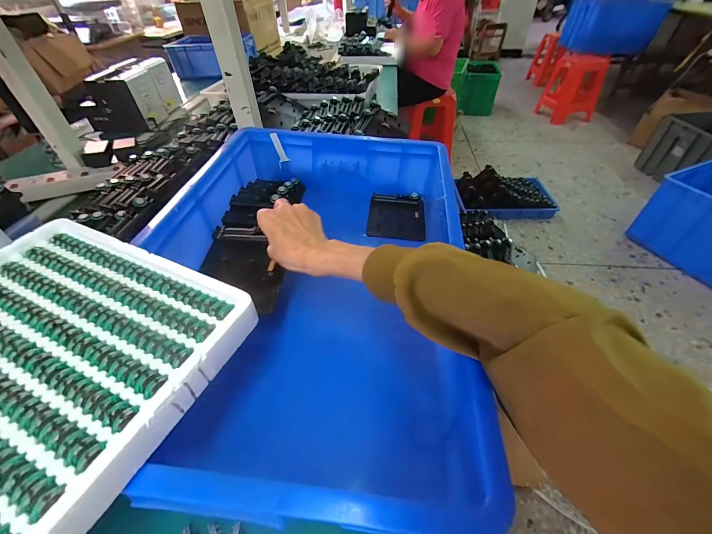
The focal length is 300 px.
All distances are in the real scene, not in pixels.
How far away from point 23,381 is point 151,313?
9.2 centimetres

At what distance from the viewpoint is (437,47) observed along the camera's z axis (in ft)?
6.382

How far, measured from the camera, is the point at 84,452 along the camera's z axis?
7.67 inches

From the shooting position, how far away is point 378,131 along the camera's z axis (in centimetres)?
81.0

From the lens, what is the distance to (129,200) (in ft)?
1.908

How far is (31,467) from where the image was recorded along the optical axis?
0.190 metres

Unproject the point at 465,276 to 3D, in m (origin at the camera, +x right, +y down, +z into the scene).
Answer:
(0.080, 0.007, 0.222)

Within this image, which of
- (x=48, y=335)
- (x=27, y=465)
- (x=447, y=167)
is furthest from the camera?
(x=447, y=167)

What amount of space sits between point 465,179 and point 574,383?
2.216 meters

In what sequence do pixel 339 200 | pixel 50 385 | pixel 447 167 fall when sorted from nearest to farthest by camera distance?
pixel 50 385 < pixel 447 167 < pixel 339 200

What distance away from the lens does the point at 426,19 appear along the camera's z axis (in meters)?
1.878

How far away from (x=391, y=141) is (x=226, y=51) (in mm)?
343

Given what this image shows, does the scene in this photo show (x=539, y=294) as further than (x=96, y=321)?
No

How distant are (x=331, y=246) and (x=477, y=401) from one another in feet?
0.641

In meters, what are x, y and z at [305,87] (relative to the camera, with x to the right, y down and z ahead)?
(-0.164, -0.588, 0.997)

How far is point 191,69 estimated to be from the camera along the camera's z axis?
1484 millimetres

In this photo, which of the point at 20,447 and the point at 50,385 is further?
the point at 50,385

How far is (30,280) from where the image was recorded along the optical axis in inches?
11.81

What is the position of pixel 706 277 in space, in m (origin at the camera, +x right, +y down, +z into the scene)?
(2.045, 0.060, 1.775)

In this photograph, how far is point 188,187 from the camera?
47.1 cm

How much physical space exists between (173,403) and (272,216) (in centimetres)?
21.2

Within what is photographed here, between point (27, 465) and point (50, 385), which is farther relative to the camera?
point (50, 385)

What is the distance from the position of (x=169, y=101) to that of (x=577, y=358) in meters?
1.391
